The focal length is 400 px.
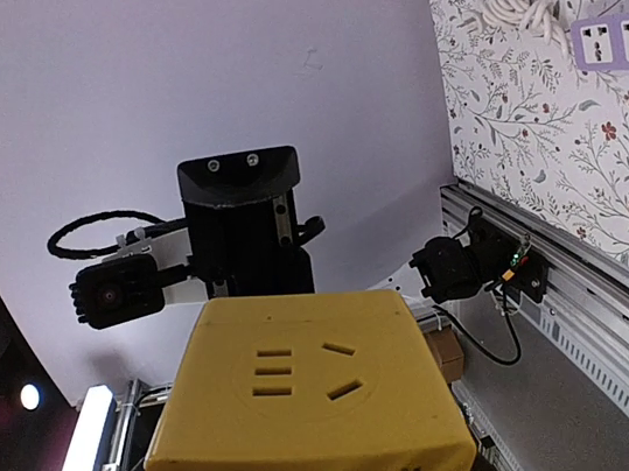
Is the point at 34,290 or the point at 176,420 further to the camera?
the point at 34,290

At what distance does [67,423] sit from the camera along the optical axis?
2141mm

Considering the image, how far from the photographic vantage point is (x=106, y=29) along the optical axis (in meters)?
0.531

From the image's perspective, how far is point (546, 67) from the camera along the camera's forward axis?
0.369 meters

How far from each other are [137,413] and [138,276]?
66.7 centimetres

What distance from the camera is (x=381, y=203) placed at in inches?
28.95

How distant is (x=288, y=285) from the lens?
23.9 cm

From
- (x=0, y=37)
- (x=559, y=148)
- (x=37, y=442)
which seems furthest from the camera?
(x=37, y=442)

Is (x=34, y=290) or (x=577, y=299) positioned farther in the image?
(x=34, y=290)

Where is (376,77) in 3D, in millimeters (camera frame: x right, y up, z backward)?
(107, 272, -646)

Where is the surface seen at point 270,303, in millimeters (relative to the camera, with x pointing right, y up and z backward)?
(-12, -18, -106)

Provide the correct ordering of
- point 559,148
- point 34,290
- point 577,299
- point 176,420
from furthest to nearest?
point 34,290
point 577,299
point 559,148
point 176,420

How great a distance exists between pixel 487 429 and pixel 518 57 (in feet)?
2.460

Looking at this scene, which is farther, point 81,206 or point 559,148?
point 81,206

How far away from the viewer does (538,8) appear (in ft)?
0.999

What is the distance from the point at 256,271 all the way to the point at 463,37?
1.593 ft

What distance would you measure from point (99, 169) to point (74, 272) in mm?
213

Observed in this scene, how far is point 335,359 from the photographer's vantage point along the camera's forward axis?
83 millimetres

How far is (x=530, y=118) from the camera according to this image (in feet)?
1.406

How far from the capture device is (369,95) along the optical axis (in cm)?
65.6

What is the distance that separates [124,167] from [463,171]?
57.8 centimetres

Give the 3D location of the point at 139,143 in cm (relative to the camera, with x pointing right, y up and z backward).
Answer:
(-29.3, 15.4, -61.4)

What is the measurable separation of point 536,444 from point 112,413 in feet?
2.614
